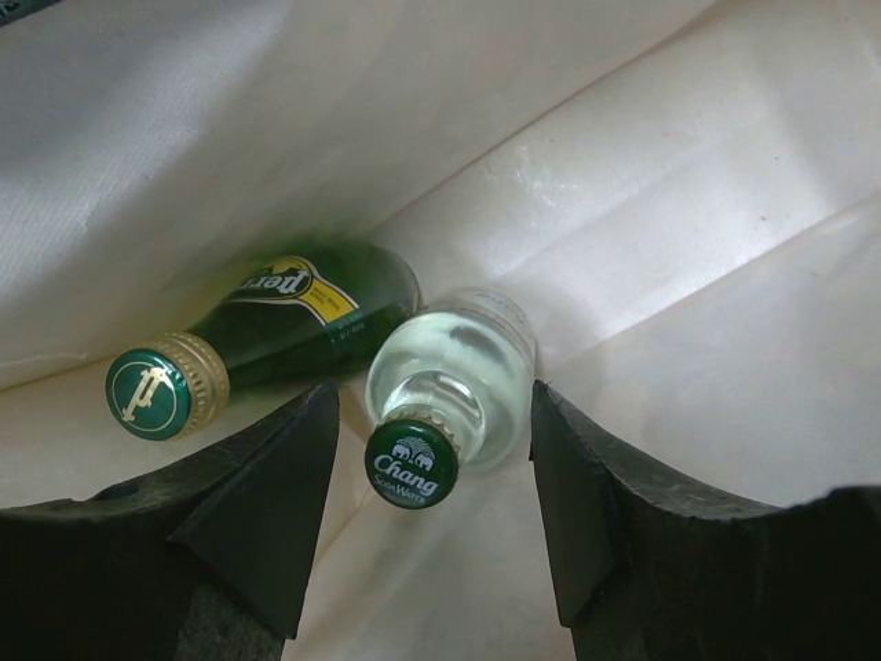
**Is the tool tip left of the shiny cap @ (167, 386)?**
no

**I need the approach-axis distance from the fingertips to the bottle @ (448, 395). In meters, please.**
around 0.012 meters

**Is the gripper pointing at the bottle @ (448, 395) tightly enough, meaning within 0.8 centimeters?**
no

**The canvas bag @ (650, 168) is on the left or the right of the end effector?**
right

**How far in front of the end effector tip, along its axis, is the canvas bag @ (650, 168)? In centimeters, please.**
around 16.0 centimeters

